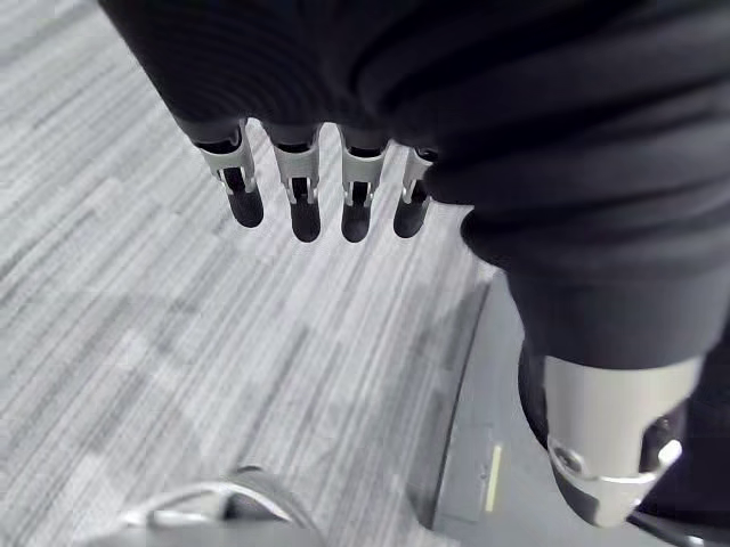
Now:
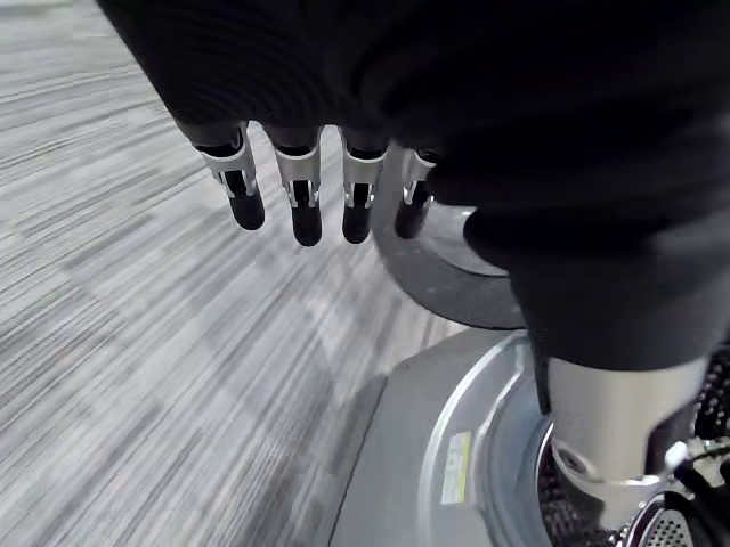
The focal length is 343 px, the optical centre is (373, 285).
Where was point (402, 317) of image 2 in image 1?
hidden
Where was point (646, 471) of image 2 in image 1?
on the gripper
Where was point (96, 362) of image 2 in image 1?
[276, 282]
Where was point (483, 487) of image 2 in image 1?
hidden
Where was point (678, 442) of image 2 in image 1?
on the gripper
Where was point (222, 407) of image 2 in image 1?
[363, 305]
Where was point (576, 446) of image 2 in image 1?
on the gripper
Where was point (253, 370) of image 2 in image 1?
[378, 277]
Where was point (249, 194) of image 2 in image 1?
on the gripper
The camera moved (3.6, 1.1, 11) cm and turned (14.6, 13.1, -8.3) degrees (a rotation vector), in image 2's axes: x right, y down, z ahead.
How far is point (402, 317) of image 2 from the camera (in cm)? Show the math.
In image 1: hidden, so can't triangulate
Estimated depth ~ 86.8 cm
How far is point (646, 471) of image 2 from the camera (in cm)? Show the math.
In image 1: it moves with the camera, so can't triangulate
Estimated depth ~ 8.0 cm
